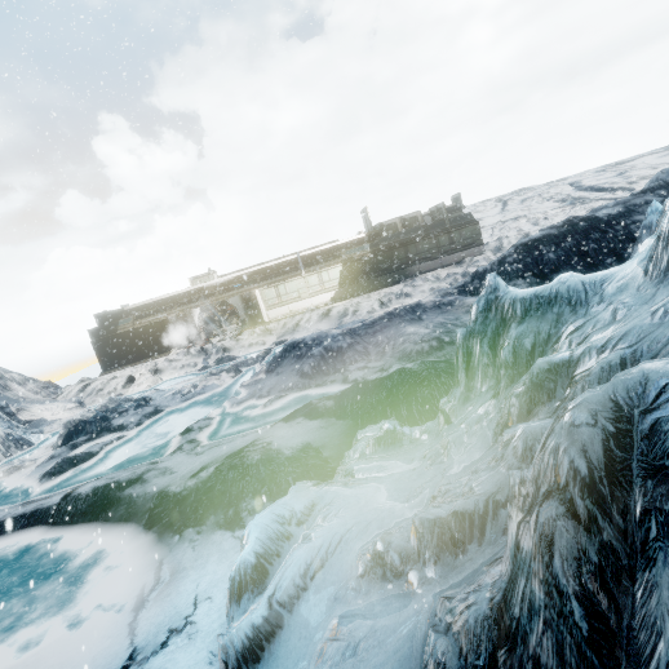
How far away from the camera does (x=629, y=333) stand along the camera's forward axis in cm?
412

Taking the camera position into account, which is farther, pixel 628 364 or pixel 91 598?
pixel 91 598

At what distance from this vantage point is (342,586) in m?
5.05

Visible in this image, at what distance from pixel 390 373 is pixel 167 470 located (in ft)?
21.8

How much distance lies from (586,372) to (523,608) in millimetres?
2414

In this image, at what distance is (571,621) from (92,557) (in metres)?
9.91

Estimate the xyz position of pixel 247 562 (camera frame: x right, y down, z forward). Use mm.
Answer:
(-1278, 3311, 5906)

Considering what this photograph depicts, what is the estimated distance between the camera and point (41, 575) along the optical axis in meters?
8.70

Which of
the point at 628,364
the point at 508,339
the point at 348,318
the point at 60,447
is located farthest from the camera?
the point at 348,318

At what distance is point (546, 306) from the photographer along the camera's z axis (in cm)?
560

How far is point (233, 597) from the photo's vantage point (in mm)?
5717

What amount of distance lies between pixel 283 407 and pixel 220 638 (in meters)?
10.0

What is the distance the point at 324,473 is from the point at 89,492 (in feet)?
22.8

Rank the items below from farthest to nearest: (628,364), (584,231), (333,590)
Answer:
1. (584,231)
2. (333,590)
3. (628,364)

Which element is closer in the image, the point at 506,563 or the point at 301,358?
the point at 506,563

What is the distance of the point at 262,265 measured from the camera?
35.5 metres

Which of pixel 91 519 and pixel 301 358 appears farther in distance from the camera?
pixel 301 358

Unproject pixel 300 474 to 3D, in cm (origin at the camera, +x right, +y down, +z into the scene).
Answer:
(-74, 297, 869)

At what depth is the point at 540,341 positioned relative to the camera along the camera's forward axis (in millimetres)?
5402

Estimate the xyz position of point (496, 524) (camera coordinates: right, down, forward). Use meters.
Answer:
(1.51, 1.79, 3.96)

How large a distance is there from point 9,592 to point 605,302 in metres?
12.2

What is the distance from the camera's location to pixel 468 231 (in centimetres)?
3324

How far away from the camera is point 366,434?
354 inches
